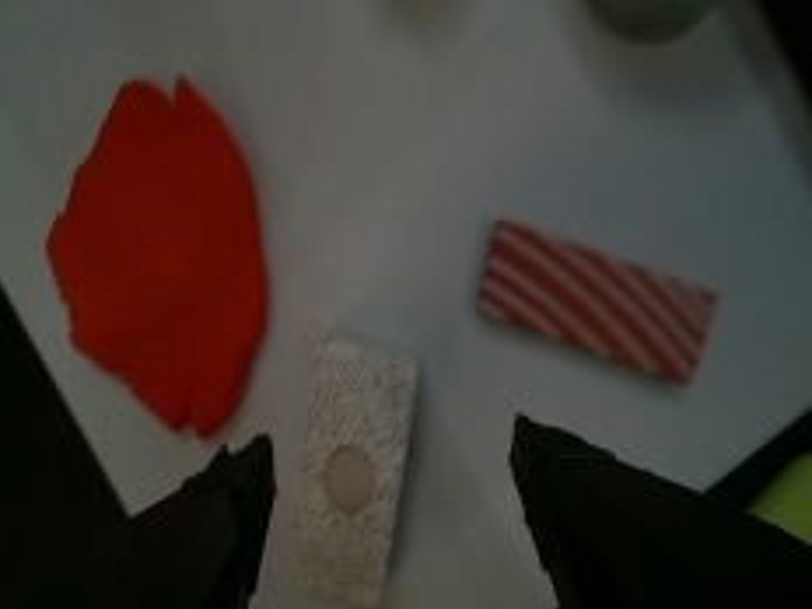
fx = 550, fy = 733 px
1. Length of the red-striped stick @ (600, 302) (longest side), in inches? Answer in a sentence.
The object referred to as the red-striped stick @ (600, 302) is roughly 3in long.
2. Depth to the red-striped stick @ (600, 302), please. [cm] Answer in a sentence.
The red-striped stick @ (600, 302) has a depth from the camera of 19cm.
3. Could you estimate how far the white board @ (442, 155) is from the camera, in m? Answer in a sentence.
The white board @ (442, 155) appears at a camera distance of 0.20m.
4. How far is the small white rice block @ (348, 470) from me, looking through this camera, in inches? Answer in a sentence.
From the viewpoint of this photo, the small white rice block @ (348, 470) is 8in away.
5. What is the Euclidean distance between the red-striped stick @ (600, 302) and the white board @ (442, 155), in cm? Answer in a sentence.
The 3D distance between the red-striped stick @ (600, 302) and the white board @ (442, 155) comes to 7cm.
